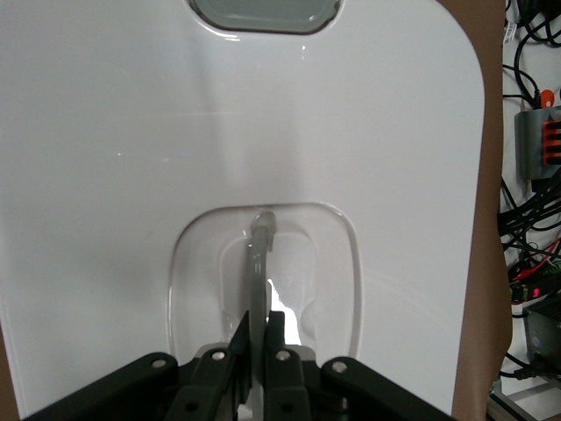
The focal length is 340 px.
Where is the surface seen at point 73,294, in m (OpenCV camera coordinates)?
(-0.090, 0.034, 0.144)

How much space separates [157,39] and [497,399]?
2.052 ft

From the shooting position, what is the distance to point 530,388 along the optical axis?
0.556 m

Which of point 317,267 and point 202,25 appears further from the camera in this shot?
point 317,267

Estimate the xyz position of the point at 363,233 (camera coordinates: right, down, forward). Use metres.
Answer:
(0.039, 0.010, 0.168)

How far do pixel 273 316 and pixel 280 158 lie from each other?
0.071 metres

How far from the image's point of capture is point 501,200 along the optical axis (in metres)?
0.484

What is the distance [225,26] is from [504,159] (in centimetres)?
48.0

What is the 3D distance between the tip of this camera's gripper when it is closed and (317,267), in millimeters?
45

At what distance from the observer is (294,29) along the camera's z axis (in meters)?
0.139

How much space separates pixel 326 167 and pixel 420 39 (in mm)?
69

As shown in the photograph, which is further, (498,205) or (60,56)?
(498,205)

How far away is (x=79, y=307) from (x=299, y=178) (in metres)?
0.111

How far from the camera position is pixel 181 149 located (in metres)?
0.142

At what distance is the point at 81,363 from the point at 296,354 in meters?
0.100

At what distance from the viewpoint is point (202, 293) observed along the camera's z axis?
0.158 m

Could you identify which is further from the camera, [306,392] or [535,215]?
[535,215]

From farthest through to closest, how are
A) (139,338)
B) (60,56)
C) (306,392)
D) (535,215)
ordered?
1. (535,215)
2. (139,338)
3. (60,56)
4. (306,392)

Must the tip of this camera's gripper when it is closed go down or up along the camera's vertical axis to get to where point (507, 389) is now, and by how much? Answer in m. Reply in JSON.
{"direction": "down", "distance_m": 0.217}

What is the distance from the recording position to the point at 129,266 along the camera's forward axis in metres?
0.147

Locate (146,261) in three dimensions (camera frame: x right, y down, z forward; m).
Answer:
(-0.060, 0.021, 0.148)

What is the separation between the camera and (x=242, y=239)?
0.155m

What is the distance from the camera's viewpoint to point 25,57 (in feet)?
0.391

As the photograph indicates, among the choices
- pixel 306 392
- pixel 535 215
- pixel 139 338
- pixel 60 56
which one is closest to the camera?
pixel 306 392

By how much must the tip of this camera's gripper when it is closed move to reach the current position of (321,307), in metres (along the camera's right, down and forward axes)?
(0.029, -0.015, 0.007)

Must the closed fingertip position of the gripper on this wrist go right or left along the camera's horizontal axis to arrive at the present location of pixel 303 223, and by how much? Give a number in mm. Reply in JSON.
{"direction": "right", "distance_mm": 20}

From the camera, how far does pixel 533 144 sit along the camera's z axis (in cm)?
45.9
